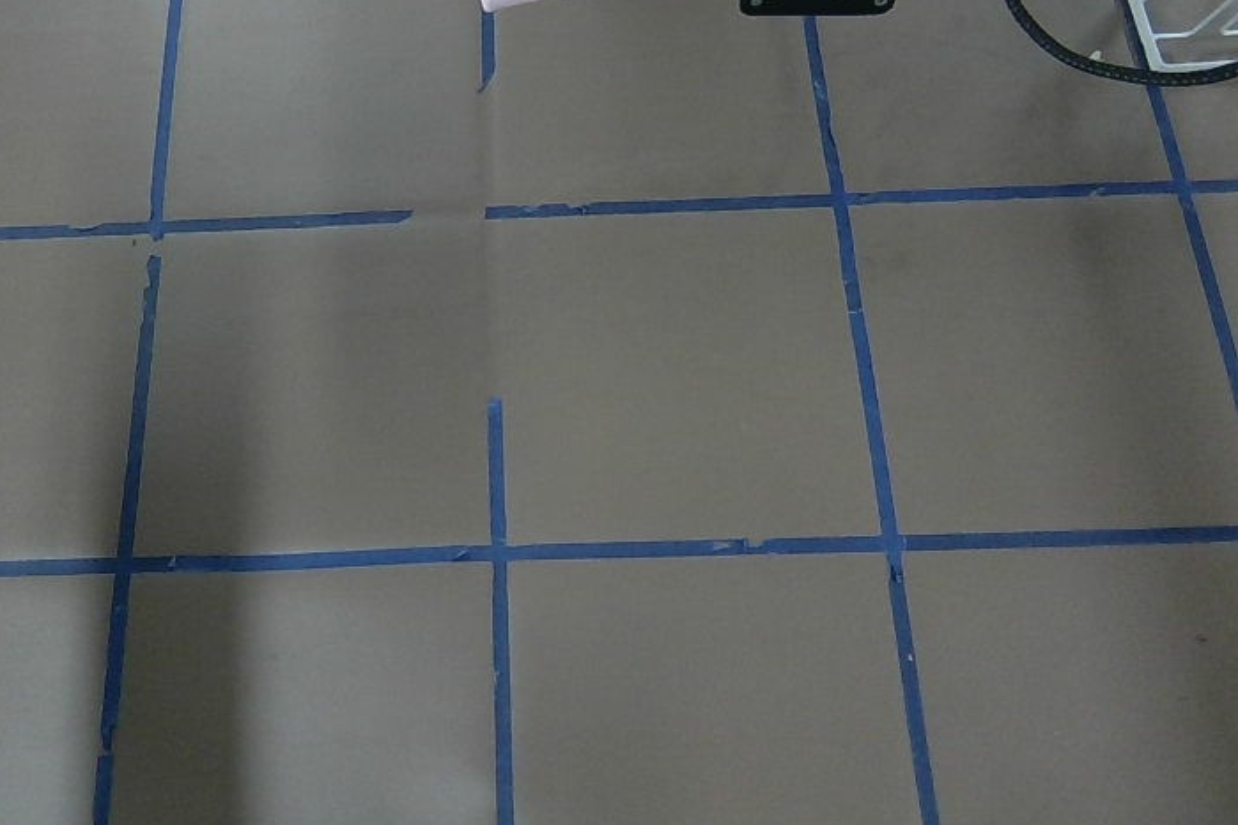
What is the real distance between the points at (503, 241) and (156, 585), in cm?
32.4
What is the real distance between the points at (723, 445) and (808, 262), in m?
0.15
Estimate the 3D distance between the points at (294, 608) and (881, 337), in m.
0.42
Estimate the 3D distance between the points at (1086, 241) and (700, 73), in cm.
29.0
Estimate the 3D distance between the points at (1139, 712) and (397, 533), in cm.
45.4
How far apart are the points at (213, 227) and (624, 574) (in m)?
0.38
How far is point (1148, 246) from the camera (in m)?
0.84
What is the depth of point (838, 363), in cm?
82.7
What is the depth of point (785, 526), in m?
0.78
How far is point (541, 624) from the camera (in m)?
0.77
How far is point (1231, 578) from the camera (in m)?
0.75
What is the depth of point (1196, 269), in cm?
83.7
